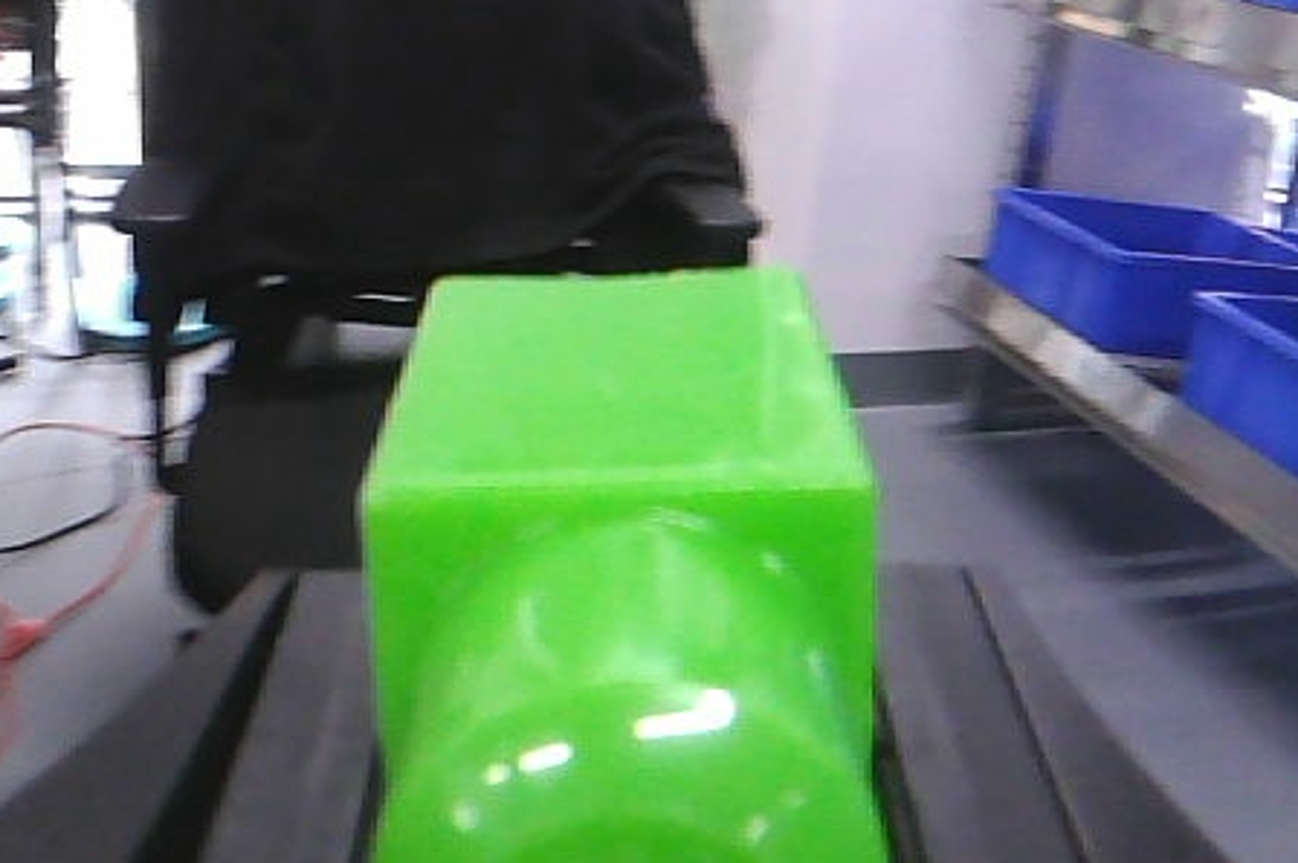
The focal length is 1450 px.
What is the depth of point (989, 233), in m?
2.314
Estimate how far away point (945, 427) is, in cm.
259.0
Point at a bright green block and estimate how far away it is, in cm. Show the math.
Position in the image: (624, 583)
Edge pixels: (374, 648), (876, 638)
Apparent size = sqrt((876 - 374)^2 + (648 - 638)^2) = 502 px
Physical size ≈ 3.0 cm
Depth = focal length * physical size / apparent size = 1450 * 3.0 / 502 = 8.7 cm
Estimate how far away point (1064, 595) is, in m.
2.103
